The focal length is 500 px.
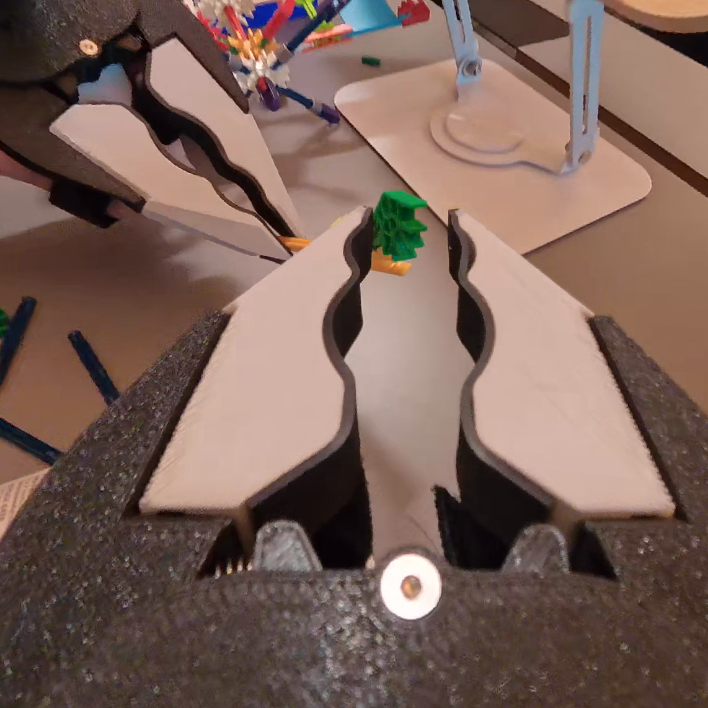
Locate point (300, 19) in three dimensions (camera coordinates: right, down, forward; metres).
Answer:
(-0.053, -0.342, 0.465)

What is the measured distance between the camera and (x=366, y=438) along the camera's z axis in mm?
240

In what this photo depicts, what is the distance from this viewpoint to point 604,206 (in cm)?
31.2

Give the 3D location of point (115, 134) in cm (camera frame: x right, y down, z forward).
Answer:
(-9.0, -8.7, 19.4)

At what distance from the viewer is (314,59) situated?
0.428 meters

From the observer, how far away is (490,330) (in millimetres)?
90

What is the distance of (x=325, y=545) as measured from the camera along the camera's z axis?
0.685 ft

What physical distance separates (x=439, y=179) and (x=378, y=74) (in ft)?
0.523

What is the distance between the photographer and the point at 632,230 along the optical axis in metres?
0.303

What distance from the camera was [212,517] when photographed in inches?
2.71

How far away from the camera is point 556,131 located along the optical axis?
0.356 m

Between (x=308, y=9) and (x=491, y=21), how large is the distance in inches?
10.36

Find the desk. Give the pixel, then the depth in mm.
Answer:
(691,348), 256 mm

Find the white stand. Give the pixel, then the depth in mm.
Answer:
[498, 148], 335 mm
